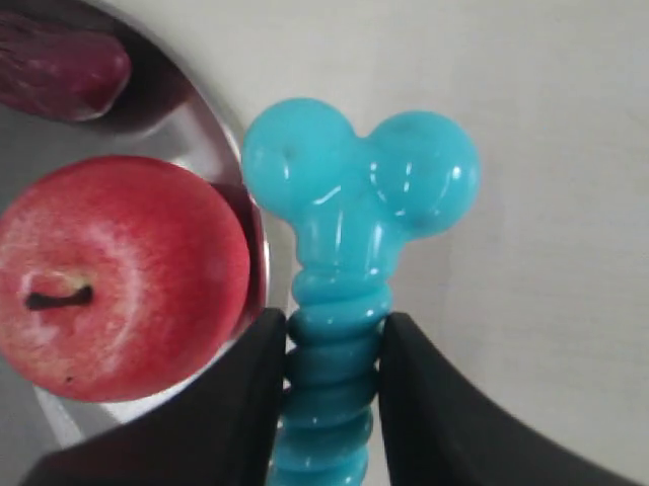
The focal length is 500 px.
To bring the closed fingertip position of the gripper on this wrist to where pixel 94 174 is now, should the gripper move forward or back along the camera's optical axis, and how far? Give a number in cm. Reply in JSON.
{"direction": "forward", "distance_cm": 2.8}

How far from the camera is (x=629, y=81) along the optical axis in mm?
203

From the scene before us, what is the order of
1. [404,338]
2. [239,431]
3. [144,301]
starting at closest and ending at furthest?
[239,431] → [404,338] → [144,301]

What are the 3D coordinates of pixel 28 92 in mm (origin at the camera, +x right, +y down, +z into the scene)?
(-112, -50, 193)

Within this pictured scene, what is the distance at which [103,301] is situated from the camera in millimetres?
141

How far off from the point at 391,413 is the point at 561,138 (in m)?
0.15

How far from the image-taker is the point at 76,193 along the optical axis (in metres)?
0.14

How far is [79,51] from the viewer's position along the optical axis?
0.622 feet

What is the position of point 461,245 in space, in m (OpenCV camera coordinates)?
(0.057, 0.009, 0.204)

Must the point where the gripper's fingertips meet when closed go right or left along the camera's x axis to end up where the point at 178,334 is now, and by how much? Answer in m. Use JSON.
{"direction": "left", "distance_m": 0.043}

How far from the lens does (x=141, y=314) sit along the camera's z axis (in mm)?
141

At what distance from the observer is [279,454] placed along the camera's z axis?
0.11 m

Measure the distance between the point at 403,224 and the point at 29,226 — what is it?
4.25 inches

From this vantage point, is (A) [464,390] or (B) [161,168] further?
(B) [161,168]

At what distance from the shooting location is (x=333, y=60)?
0.700 ft

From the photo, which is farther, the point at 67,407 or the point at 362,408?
the point at 67,407

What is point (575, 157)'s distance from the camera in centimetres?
20.2

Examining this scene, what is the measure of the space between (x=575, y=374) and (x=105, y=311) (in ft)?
0.57

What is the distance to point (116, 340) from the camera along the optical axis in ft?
0.46

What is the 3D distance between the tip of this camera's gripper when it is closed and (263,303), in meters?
0.09

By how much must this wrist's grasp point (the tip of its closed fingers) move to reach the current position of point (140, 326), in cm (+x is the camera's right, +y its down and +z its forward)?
(-5.3, -0.5, 2.1)

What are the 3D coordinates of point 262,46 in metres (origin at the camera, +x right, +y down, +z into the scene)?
(-0.026, -0.076, 0.216)

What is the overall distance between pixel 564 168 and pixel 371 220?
0.417 ft

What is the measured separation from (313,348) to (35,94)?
0.15 m

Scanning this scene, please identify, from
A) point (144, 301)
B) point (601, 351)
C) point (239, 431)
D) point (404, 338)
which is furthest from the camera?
point (601, 351)

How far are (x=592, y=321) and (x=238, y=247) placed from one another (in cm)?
14.1

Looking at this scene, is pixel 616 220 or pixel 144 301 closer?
pixel 144 301
